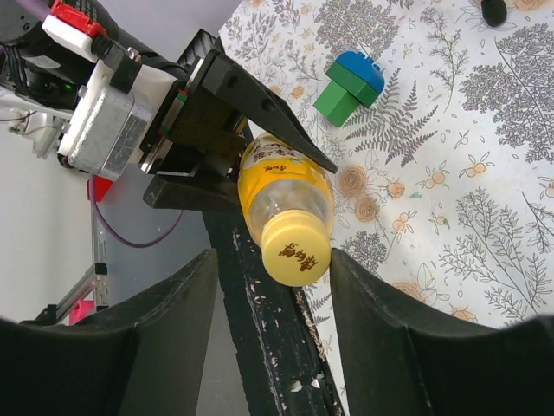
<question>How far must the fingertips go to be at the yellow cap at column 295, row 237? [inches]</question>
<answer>Approximately 0.6 inches.</answer>
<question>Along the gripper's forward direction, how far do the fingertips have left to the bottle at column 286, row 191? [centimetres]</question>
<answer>Around 3.9 centimetres forward.</answer>
